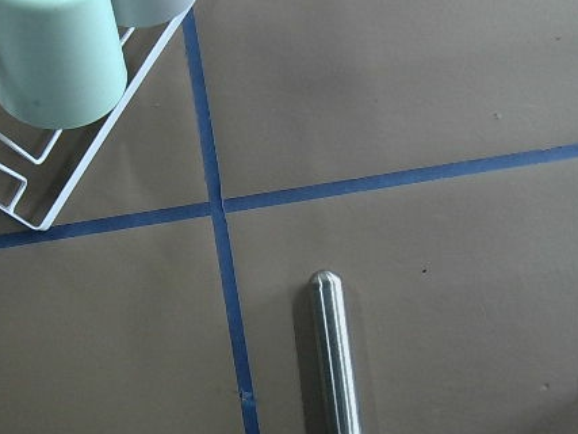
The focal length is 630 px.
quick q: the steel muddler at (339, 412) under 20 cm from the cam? nope
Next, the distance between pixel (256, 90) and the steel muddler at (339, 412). 22.8 cm
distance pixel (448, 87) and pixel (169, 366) 27.6 cm
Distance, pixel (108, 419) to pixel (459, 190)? 29.0 cm
